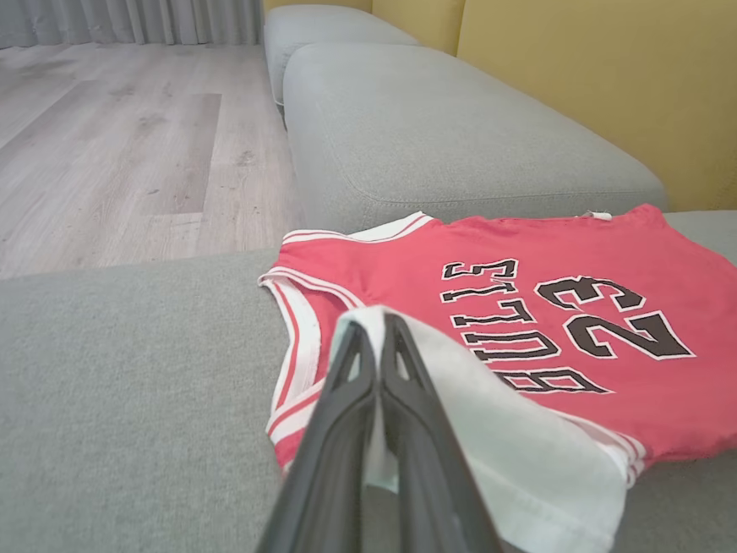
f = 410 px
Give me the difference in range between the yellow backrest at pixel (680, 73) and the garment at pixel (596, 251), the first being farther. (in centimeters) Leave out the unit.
29.3
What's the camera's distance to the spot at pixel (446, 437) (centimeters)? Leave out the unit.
7.0
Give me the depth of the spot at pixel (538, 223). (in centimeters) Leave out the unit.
44.1
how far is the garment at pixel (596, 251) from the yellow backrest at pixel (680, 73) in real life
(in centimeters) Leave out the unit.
53.3
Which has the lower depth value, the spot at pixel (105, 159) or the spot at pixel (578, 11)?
spot at pixel (578, 11)
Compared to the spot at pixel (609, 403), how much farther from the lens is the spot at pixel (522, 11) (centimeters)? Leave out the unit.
87.9
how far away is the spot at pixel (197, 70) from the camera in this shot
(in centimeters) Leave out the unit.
242.4
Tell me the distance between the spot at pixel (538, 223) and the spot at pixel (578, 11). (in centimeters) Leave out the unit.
75.9
